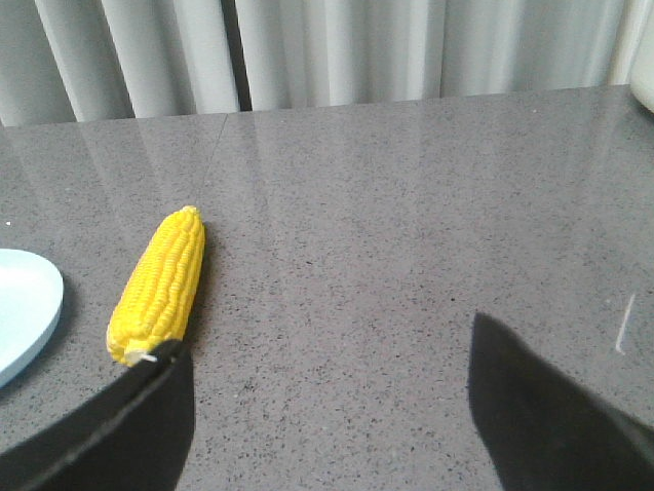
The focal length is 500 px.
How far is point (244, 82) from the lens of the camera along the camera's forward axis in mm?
730

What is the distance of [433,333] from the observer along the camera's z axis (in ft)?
1.22

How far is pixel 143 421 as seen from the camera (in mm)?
89

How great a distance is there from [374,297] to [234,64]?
1.513 feet

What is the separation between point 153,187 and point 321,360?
32.1 cm

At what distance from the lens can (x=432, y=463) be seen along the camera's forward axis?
0.964 feet

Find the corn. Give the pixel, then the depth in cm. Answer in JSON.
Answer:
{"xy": [160, 284], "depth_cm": 36.3}

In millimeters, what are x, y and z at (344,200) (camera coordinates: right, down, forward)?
(18, -46, 522)

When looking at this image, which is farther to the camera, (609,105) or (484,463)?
(609,105)

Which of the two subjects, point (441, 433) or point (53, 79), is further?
point (53, 79)

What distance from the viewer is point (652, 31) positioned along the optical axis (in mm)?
615

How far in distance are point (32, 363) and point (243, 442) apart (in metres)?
0.18

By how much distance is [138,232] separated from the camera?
0.50 m

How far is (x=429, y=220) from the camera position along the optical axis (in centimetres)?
48.6

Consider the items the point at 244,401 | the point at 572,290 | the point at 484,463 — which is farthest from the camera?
the point at 572,290

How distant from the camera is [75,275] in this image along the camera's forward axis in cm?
45.0

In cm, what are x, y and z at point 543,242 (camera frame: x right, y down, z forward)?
(19.0, -0.2, 44.8)

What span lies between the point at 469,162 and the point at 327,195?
17.0cm
